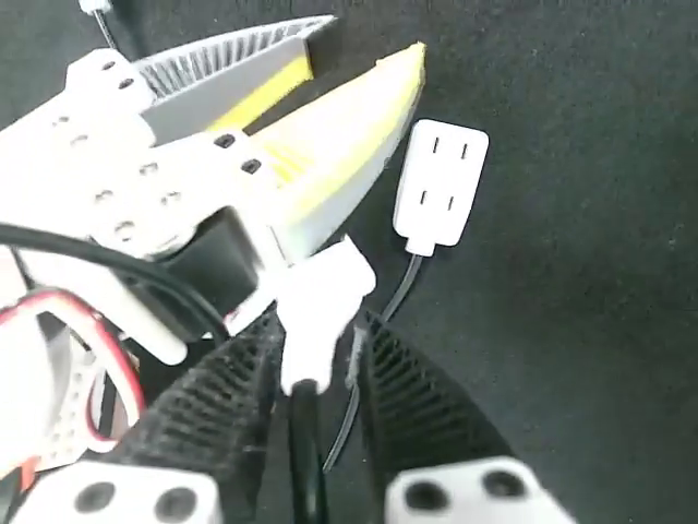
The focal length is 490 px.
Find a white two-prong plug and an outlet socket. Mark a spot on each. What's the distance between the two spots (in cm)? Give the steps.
White two-prong plug: at (322, 288), depth: about 13.0 cm
Outlet socket: at (438, 180), depth: about 21.2 cm
Gap across the image: about 6.2 cm
Depth gap = 21.2 - 13.0 = 8.2 cm
Total distance = sqrt(gap across the image^2 + depth gap^2) = sqrt(6.2^2 + 8.2^2) = 10.3 cm
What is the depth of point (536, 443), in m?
0.257
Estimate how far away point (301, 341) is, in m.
0.122
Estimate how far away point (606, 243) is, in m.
0.229
